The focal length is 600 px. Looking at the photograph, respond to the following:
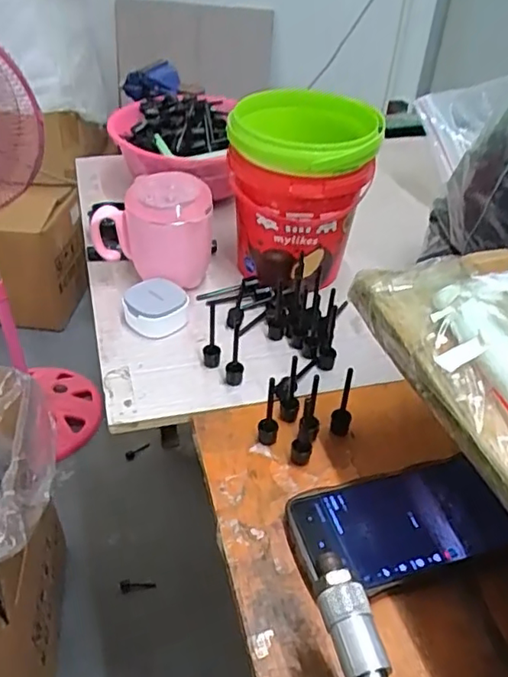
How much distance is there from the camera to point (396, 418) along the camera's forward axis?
475 millimetres

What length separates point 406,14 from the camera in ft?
5.245

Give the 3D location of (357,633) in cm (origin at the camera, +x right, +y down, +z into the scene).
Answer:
(4.8, 13.6, 26.8)

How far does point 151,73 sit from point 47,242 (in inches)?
27.72

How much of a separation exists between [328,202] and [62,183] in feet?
3.758

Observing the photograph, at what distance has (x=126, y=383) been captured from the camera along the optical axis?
489 mm

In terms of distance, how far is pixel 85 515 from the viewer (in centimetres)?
122.0

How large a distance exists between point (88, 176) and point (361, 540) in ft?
1.910

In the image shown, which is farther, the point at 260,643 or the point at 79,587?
the point at 79,587

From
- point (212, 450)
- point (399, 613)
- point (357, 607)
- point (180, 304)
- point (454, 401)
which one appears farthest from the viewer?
point (180, 304)

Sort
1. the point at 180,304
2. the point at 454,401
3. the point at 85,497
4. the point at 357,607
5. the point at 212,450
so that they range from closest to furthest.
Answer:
the point at 357,607
the point at 454,401
the point at 212,450
the point at 180,304
the point at 85,497

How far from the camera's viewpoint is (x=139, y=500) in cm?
123.7

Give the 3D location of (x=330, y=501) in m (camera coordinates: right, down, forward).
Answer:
(0.051, 0.109, 0.394)

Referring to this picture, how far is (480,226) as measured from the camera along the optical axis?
0.489m

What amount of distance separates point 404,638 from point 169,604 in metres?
0.852

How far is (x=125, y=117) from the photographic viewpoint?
736 millimetres

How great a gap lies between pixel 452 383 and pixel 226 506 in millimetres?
177

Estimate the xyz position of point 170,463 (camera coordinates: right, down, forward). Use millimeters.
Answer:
(-185, 277, 1306)

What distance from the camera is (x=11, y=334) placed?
1.274 meters

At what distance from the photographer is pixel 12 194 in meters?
1.041

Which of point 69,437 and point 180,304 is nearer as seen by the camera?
point 180,304

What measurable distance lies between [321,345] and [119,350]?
0.177 meters

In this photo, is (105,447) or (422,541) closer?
(422,541)
